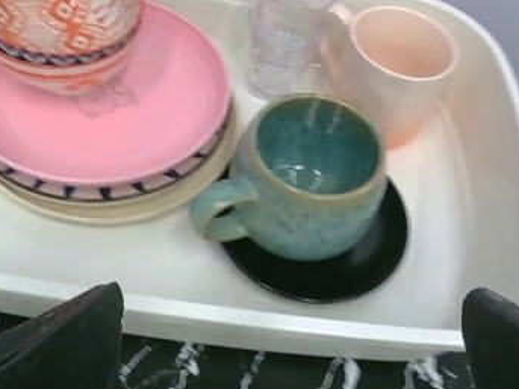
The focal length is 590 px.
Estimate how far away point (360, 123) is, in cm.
40.6
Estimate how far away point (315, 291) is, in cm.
40.8
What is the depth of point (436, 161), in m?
0.51
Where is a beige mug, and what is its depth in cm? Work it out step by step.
Pixel: (403, 59)
Edge pixels: (335, 5), (433, 106)
Span in the image = sqrt((433 - 335)^2 + (106 - 5)^2) = 141 px
True span: about 11.7 cm
Distance from the camera = focal length * true span / span in the image = 590 * 11.7 / 141 = 49.0 cm
